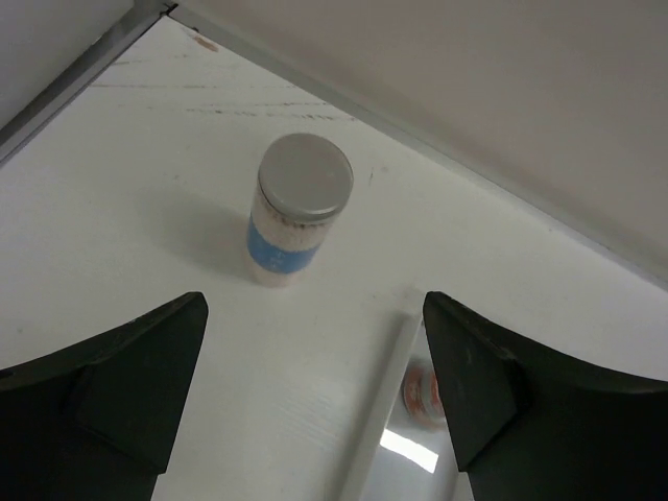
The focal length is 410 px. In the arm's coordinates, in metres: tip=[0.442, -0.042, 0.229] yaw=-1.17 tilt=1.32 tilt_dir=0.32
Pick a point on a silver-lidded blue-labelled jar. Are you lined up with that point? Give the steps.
Silver-lidded blue-labelled jar: pixel (297, 209)
Spot straight below the gripper: (247, 380)
Offset right in the picture: about 0.006 m
Offset up in the picture: about 0.078 m
Picture right, in the arm's axes = (cos(yaw), sin(yaw)) = (cos(-1.17), sin(-1.17)) = (0.390, -0.921)
Picture up, in the arm's axes = (-sin(yaw), cos(yaw)) = (0.921, 0.390)
Move = offset right * picture right + offset up * picture up = 0.006 * (0.390, -0.921) + 0.078 * (0.921, 0.390) = (0.074, 0.025) m
Goal = tip + move = (0.442, -0.042) + (0.074, 0.025) = (0.516, -0.017) m
Distance to move = sqrt(0.074^2 + 0.025^2) = 0.078 m
Lined up (within 0.02 m)? 0.078 >= 0.02, so no
